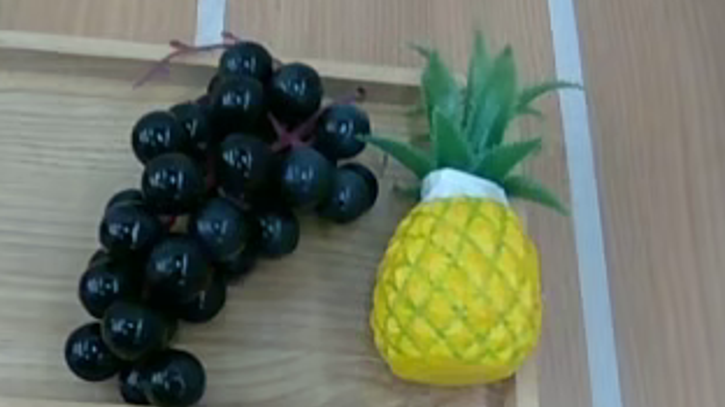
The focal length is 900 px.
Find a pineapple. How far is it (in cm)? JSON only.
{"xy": [458, 308], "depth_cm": 28.8}
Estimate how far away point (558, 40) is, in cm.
41.5
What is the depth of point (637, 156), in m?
0.393
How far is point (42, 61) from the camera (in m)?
0.367
